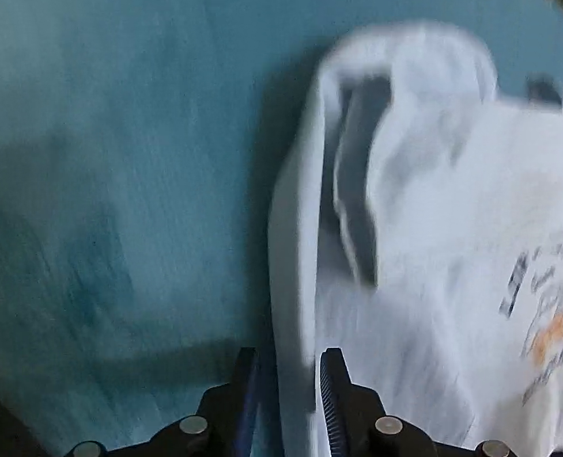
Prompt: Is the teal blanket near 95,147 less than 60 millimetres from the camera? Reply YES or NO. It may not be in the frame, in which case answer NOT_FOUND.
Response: NO

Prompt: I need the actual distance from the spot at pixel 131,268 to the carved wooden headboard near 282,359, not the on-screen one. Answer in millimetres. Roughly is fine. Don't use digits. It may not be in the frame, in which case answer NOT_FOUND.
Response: NOT_FOUND

